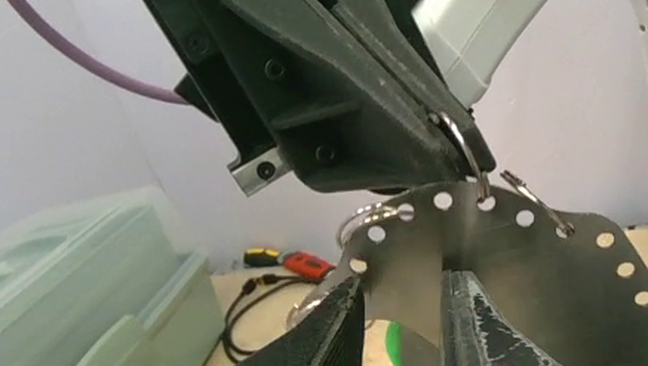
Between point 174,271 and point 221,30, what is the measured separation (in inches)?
24.59

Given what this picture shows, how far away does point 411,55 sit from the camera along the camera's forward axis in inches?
5.85

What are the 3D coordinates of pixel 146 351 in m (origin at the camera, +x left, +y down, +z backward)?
(0.173, 0.169, -0.681)

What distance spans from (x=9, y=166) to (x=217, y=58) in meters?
0.733

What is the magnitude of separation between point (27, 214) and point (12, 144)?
0.285 ft

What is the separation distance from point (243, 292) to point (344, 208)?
0.184 meters

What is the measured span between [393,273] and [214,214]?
3.032 ft

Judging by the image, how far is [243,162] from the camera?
8.30 inches

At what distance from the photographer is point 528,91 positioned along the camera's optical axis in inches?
29.75

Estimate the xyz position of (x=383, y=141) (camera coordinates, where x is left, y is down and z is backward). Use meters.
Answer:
(-0.015, -0.010, -0.157)

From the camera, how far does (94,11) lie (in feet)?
3.158

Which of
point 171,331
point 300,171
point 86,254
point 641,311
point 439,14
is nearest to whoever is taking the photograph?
point 641,311

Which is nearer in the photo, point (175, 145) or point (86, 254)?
point (86, 254)

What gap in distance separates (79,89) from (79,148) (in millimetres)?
85

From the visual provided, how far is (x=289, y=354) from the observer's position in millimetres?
98

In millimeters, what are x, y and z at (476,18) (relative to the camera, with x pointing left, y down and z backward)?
(-74, -80, -302)

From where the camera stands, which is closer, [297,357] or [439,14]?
[297,357]

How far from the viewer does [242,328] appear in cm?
84.3

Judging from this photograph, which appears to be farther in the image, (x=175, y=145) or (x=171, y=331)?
(x=175, y=145)

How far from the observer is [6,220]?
0.833 m

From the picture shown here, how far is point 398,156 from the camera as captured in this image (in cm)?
15.5

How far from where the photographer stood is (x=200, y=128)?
988 mm

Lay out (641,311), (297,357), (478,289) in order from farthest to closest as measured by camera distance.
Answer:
(641,311), (478,289), (297,357)
